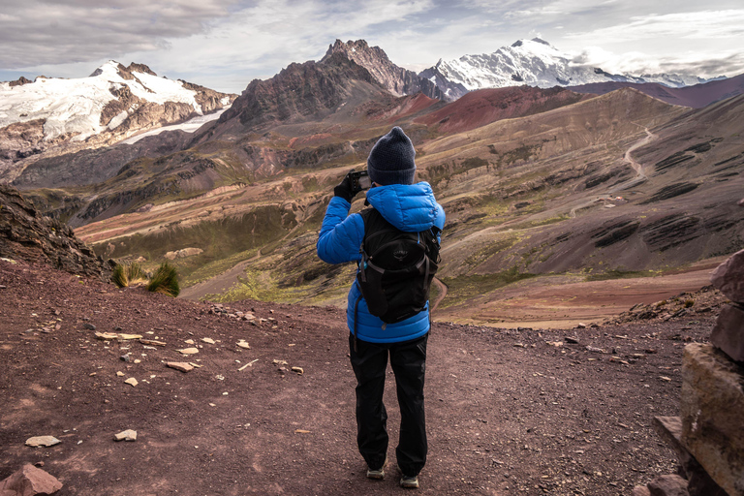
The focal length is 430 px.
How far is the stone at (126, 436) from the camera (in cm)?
482.0
